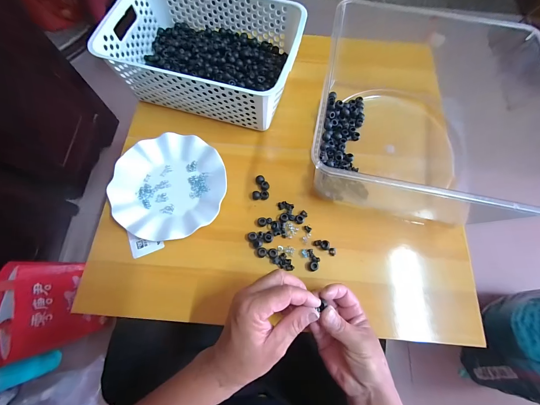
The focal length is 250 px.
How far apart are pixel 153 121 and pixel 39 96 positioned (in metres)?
0.524

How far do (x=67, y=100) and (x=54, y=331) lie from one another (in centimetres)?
69.2

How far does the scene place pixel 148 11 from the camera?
462mm

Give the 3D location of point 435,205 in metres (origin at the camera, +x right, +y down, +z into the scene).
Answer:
(0.273, 0.005, 0.403)

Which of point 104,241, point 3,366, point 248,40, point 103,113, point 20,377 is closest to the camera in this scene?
point 104,241

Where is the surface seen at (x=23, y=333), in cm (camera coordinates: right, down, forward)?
(-59.6, 31.7, 60.0)

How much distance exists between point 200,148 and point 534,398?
1054mm

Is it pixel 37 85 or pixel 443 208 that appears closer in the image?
pixel 443 208

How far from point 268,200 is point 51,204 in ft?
2.633

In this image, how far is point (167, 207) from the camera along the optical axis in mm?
406

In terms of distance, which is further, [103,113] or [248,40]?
[103,113]

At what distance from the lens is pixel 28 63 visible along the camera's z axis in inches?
26.38

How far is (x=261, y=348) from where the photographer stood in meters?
0.246

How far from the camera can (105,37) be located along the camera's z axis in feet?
1.299

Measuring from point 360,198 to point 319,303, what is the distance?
0.669ft

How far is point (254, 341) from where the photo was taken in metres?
0.245

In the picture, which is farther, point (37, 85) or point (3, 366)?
point (37, 85)

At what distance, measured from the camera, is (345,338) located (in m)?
0.280

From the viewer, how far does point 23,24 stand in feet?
2.098

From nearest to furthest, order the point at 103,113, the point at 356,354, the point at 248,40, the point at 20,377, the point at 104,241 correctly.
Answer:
1. the point at 356,354
2. the point at 104,241
3. the point at 248,40
4. the point at 20,377
5. the point at 103,113

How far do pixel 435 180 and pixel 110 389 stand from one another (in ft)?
2.154

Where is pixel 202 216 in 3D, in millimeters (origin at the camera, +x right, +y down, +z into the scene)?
(-108, 22, 394)

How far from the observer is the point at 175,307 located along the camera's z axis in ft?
1.188
